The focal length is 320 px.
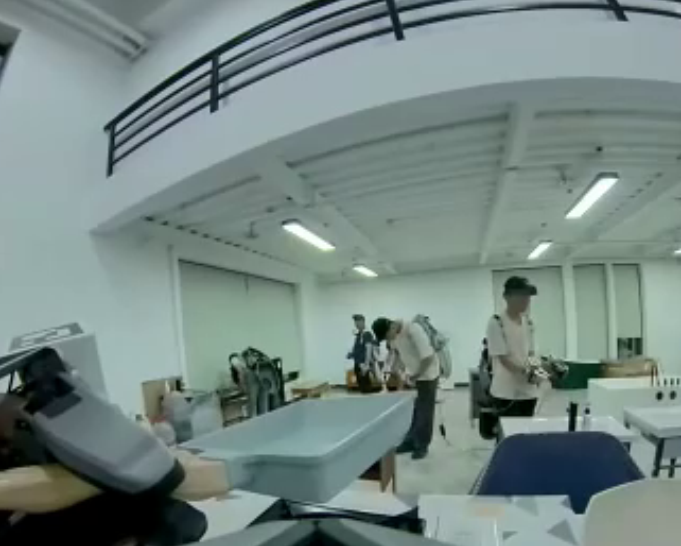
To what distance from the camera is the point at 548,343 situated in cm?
525.8

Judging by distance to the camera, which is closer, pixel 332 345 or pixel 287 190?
pixel 287 190

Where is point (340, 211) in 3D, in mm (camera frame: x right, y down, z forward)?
(2, -771, 4111)

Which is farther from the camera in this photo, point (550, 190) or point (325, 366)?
point (325, 366)

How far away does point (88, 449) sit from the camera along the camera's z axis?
3.70 inches

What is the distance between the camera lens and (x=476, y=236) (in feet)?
17.00

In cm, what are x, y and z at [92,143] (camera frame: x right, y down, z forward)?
(-263.0, -158.3, 300.7)

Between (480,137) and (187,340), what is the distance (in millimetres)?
3928

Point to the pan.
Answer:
[298, 434]

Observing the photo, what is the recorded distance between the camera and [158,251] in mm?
3659

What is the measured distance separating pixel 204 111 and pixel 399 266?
4059 mm

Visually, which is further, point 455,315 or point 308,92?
point 455,315

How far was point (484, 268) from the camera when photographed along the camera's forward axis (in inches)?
215.84

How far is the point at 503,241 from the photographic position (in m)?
5.28

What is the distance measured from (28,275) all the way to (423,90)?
337.0 centimetres

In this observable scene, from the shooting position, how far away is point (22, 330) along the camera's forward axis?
2.03m

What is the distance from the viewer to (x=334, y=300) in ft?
19.48

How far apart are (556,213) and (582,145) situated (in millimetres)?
1823
